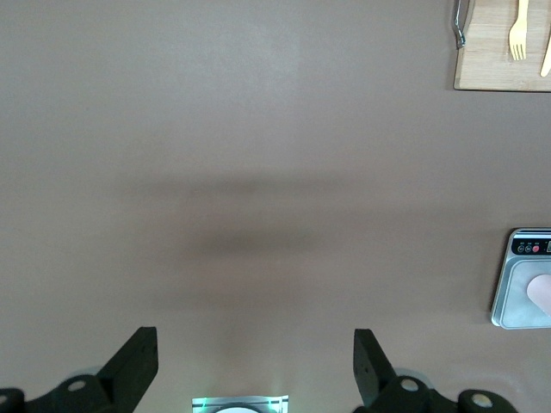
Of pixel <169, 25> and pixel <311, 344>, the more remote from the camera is pixel <311, 344>.
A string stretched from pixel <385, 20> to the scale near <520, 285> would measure 52.6 centimetres.
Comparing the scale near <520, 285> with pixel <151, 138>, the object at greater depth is the scale near <520, 285>.
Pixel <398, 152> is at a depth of 55.2 centimetres.
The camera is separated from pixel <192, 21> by 47.3 centimetres.
